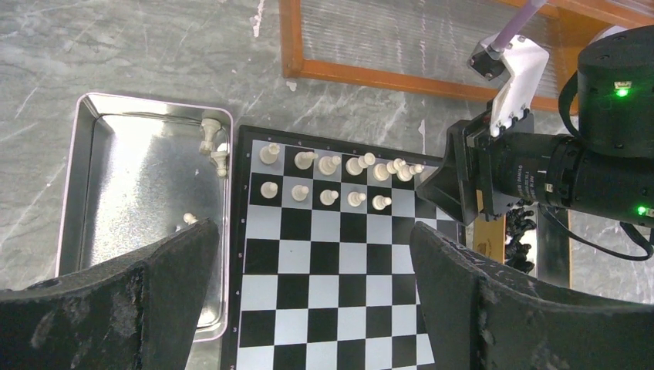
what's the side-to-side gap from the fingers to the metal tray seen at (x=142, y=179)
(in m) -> left 0.160
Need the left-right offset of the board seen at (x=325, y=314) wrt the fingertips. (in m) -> right 0.005
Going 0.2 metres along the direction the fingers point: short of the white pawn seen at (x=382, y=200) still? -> no
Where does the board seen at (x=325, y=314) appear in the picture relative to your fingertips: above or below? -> below
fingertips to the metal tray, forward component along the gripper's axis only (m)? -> 0.110
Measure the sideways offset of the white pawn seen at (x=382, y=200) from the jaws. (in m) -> right 0.067
